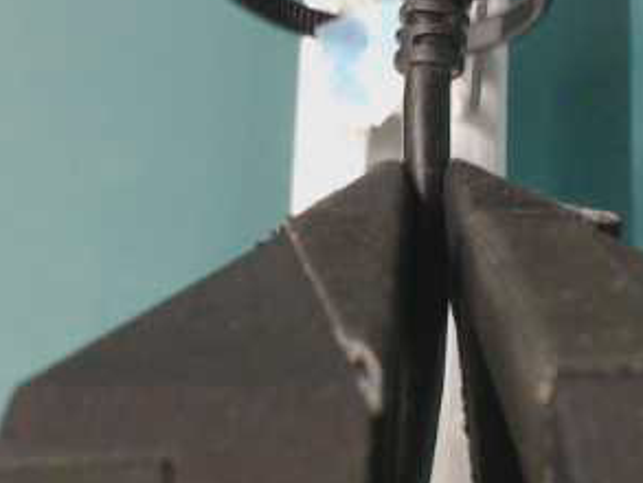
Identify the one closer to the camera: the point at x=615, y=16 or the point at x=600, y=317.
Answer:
point at x=600, y=317
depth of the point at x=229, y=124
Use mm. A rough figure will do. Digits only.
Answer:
231
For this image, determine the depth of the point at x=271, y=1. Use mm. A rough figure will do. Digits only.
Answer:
182
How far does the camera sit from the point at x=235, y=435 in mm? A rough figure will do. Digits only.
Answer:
75
